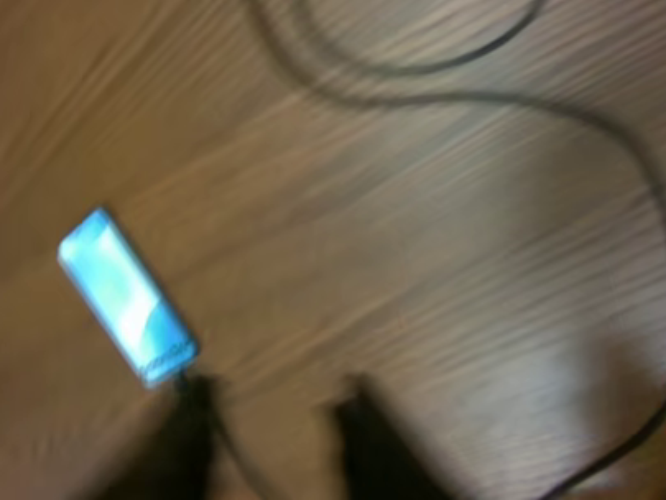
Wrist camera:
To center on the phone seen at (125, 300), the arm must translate left.
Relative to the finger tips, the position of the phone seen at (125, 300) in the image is higher.
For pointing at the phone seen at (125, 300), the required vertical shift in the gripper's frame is down.
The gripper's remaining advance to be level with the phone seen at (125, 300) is 336 millimeters.
